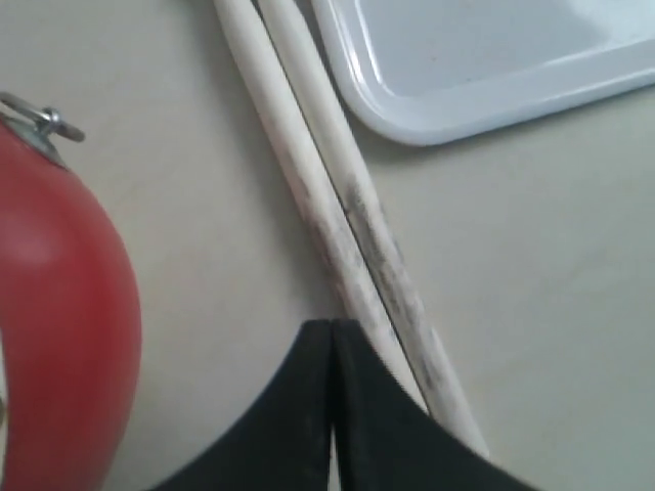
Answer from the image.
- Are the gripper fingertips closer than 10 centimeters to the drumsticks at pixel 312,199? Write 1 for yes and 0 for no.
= 1
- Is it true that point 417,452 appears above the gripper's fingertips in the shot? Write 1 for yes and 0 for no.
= 0
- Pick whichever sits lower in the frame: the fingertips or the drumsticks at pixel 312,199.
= the fingertips
